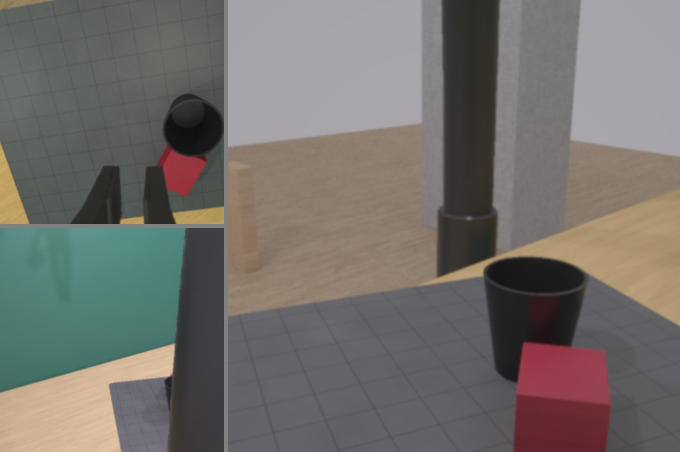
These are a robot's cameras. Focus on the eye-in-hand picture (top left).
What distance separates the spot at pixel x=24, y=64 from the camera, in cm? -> The camera is 50.9 centimeters from the spot at pixel x=24, y=64.
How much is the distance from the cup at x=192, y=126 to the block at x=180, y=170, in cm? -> About 7.5 centimeters apart.
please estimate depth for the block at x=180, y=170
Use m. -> 0.472 meters from the camera.
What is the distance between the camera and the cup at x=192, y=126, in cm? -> The depth is 49.5 centimeters.
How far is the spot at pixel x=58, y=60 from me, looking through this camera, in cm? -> Close to 50.0 centimeters.
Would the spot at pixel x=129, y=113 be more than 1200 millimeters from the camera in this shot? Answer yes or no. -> no
